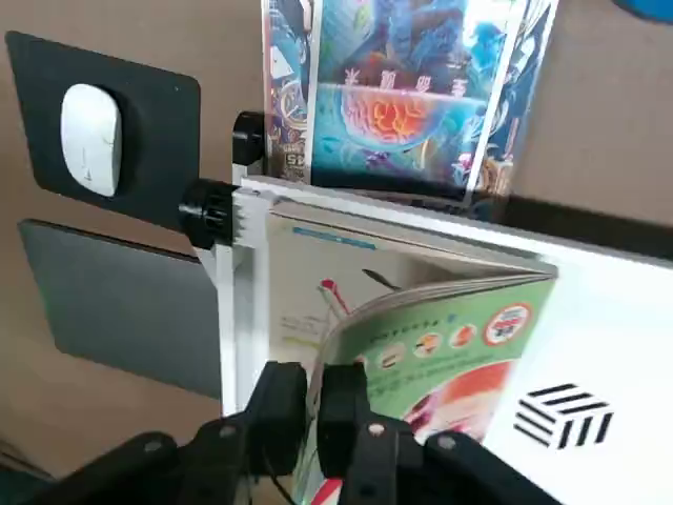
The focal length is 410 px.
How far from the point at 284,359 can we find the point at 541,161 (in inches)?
10.01

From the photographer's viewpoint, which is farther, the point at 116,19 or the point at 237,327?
the point at 116,19

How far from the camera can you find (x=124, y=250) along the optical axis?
0.466 m

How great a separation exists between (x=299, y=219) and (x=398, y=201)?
12.7 cm

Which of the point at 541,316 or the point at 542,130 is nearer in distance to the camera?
the point at 541,316

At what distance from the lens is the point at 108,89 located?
387 millimetres

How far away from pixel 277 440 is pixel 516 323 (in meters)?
0.182

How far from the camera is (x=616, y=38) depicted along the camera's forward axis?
0.902ft

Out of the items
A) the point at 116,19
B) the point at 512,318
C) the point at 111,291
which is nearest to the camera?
the point at 512,318

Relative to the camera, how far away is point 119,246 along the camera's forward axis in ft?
1.524

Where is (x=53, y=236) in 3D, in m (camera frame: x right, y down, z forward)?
(-0.345, -0.025, 0.485)

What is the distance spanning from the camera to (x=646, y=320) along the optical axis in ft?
0.780

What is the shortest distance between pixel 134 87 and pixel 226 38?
10.9 centimetres

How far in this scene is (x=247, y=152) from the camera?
341mm

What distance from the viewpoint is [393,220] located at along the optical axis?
0.250 metres

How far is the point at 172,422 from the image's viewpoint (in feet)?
1.998

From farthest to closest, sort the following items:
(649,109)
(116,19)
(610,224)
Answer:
1. (116,19)
2. (610,224)
3. (649,109)

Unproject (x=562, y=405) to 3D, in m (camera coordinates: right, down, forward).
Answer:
(0.156, 0.104, 0.283)

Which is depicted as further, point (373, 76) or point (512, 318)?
point (373, 76)

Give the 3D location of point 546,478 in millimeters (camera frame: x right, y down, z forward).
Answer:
(164, 176, 320)

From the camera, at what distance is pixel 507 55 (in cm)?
28.6

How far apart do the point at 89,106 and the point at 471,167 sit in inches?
13.90

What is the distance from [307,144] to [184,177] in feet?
0.528
